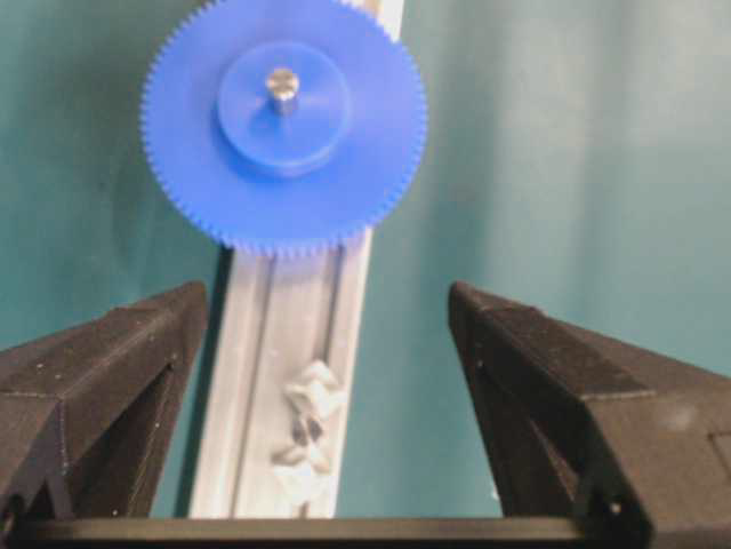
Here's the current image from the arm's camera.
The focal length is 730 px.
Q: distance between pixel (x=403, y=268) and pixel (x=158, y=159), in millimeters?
123mm
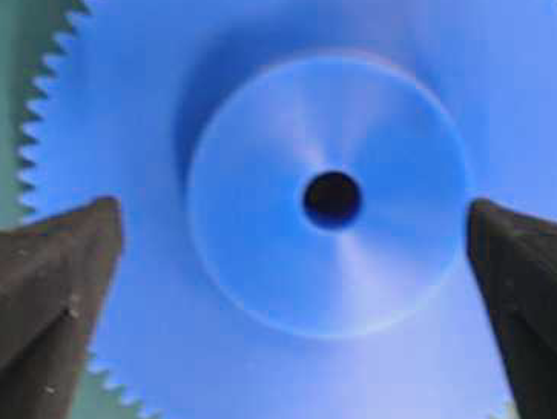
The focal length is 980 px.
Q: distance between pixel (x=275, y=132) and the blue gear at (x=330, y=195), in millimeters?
18mm
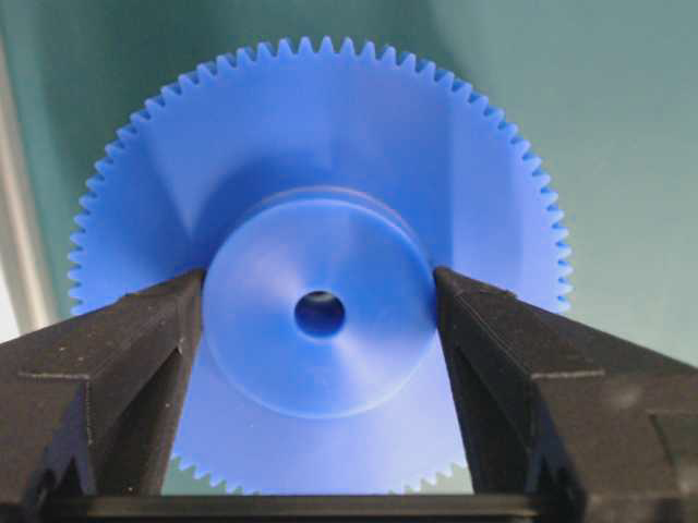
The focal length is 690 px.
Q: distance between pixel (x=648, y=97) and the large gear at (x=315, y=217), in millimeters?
114mm
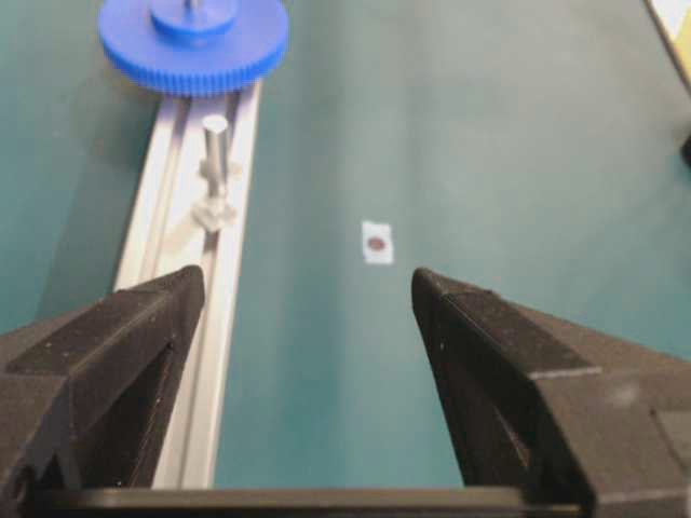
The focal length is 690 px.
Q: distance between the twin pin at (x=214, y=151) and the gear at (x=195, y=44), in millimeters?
102mm
